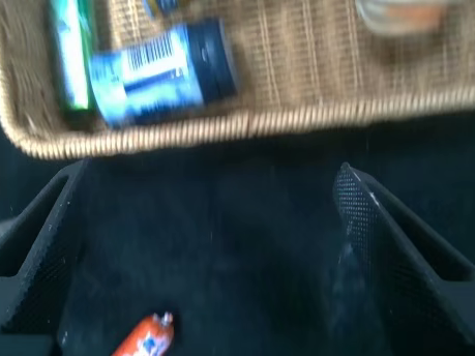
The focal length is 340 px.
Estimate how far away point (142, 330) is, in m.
0.240
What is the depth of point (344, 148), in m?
0.231
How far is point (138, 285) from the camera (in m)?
0.257
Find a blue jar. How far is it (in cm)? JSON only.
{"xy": [167, 76], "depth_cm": 18.5}
